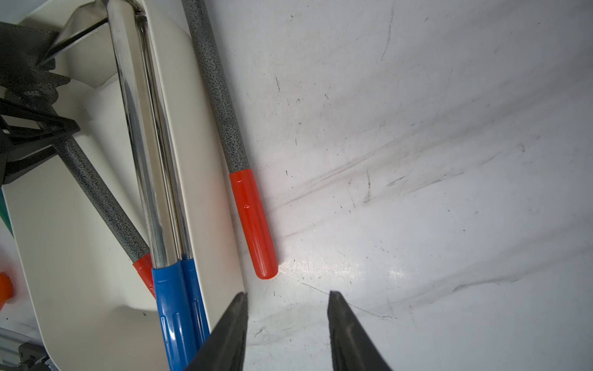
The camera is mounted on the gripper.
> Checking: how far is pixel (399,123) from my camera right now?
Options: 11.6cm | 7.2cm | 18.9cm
18.9cm
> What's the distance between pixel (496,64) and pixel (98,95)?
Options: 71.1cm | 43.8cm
43.8cm
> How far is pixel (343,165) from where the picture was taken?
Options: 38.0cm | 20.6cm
20.6cm
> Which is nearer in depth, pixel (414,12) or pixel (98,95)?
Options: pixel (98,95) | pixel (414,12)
pixel (414,12)
